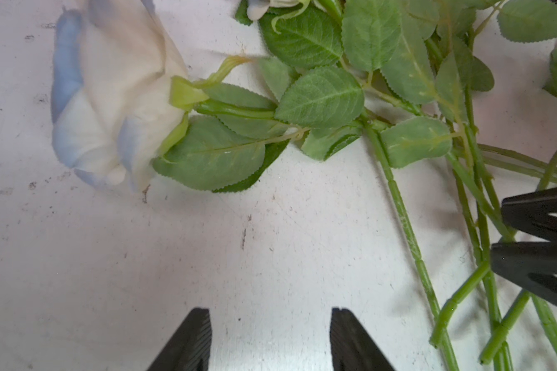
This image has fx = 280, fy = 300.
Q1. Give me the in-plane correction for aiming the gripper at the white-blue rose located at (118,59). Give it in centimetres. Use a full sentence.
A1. Relative to where the gripper currently aims, the white-blue rose located at (118,59) lies 5.0cm to the left and 7.5cm up.

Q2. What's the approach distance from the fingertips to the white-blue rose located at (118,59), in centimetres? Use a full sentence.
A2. The gripper's remaining advance to be level with the white-blue rose located at (118,59) is 3.7cm.

